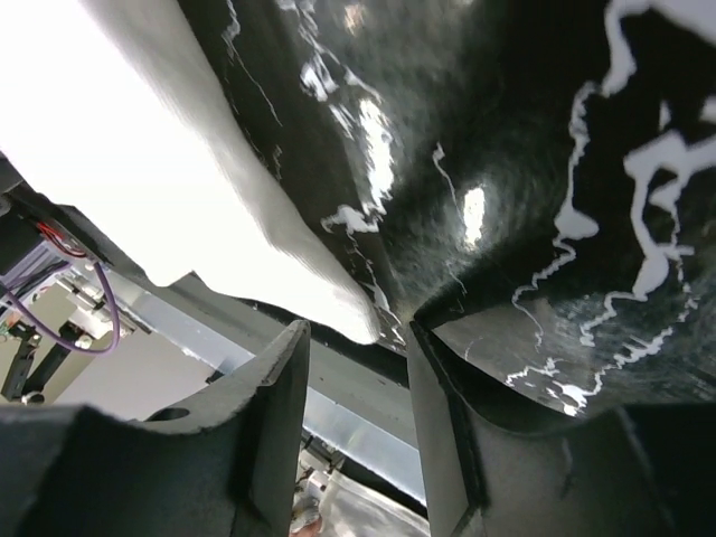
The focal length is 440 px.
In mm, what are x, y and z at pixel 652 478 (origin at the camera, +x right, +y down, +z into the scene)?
(21, 15, 31)

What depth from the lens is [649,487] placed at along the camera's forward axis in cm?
3.1

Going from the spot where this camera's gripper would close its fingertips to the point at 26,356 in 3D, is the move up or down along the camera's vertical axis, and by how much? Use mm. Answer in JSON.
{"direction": "down", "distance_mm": 211}

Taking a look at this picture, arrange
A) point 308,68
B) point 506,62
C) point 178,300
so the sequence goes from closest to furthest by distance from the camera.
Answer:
point 506,62, point 308,68, point 178,300

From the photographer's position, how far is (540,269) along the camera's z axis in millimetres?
91

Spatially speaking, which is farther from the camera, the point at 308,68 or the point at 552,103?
the point at 308,68

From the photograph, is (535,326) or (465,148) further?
(535,326)

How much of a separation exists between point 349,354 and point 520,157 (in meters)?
0.169

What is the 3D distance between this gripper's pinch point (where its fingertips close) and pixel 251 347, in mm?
228

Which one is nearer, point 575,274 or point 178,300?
point 575,274

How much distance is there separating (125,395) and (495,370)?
101.26 inches

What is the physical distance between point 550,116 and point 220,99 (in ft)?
0.220

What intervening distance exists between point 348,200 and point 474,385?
5.3 cm

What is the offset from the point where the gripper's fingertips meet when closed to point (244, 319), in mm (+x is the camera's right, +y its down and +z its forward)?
(-77, 11, 144)

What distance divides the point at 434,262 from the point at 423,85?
0.050 metres

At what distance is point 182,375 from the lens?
2325mm

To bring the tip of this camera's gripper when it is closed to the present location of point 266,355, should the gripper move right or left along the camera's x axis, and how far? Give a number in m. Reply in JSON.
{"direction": "left", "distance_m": 0.022}

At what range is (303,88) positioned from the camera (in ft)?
0.285

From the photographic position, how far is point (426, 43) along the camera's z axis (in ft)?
0.211

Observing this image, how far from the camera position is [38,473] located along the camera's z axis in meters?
0.031

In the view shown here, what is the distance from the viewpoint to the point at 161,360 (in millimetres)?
2333

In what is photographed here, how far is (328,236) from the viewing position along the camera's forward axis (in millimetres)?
133

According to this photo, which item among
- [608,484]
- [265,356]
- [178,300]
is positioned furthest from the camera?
[178,300]

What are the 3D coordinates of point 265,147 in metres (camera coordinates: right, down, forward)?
(-0.025, -0.032, 0.112)

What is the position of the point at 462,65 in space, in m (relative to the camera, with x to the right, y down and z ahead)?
(0.015, -0.031, 0.064)

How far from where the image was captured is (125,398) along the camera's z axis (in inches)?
89.82
